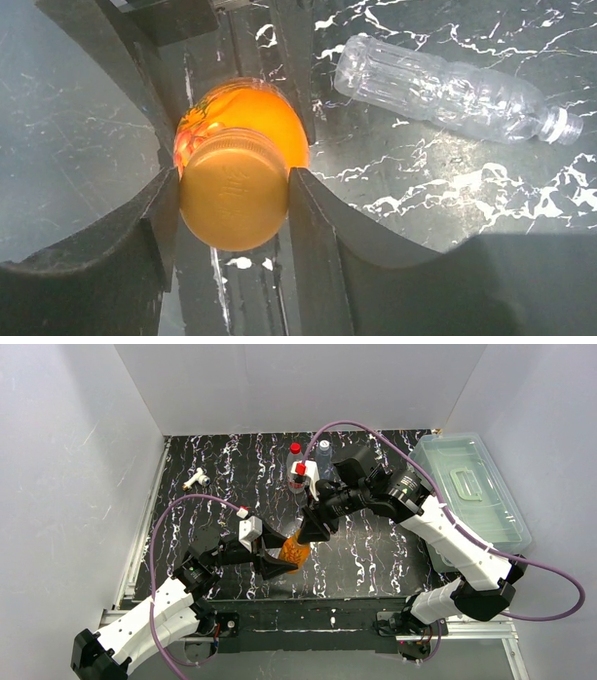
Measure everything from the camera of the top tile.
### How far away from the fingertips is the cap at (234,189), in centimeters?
0.6

